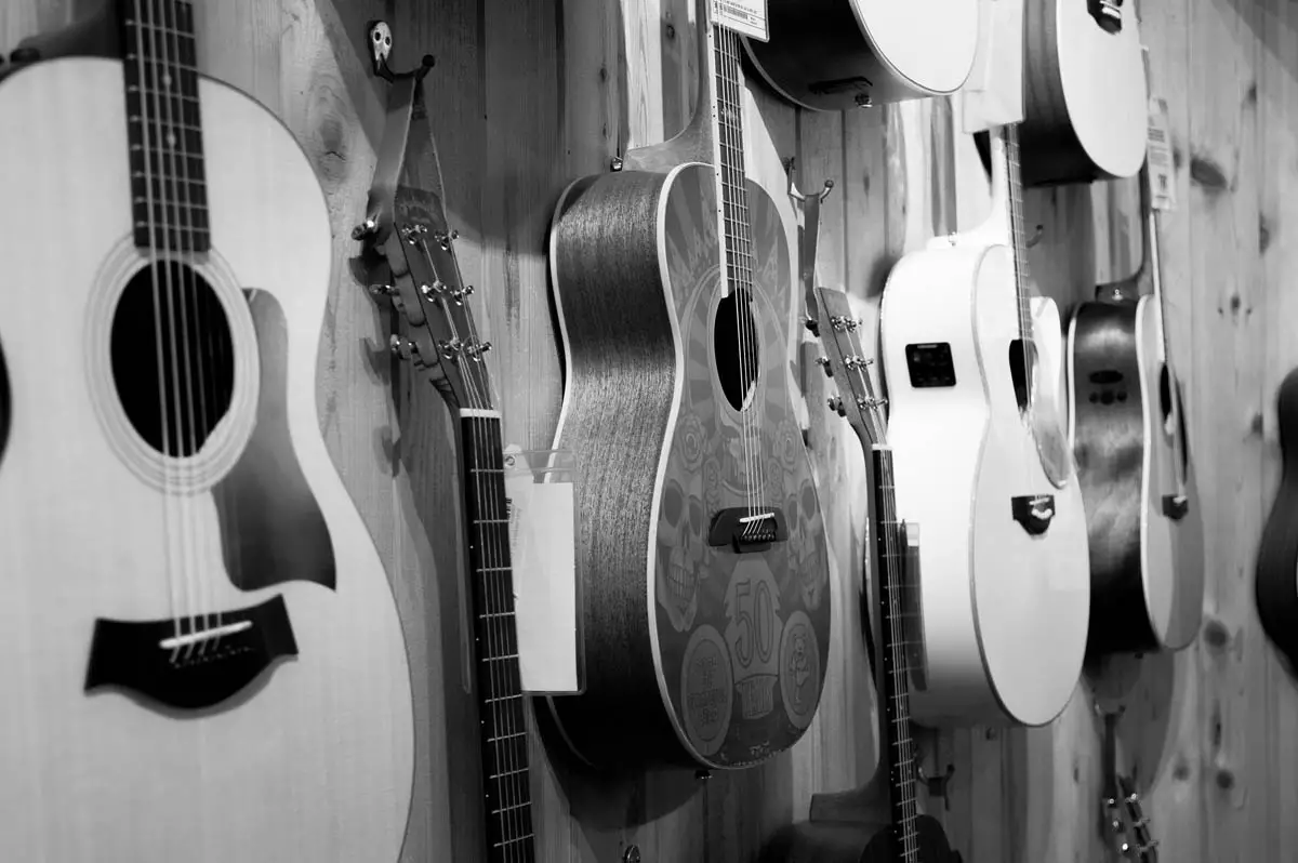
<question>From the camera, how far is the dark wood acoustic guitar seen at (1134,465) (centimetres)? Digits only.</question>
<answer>246.9</answer>
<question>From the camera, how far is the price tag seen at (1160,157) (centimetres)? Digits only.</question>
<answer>272.7</answer>
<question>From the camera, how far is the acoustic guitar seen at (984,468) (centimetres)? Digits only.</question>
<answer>211.6</answer>
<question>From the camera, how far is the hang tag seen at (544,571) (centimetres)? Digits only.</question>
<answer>165.5</answer>
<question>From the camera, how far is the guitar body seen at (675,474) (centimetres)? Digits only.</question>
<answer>172.6</answer>
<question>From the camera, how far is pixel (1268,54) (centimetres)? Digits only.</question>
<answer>305.0</answer>
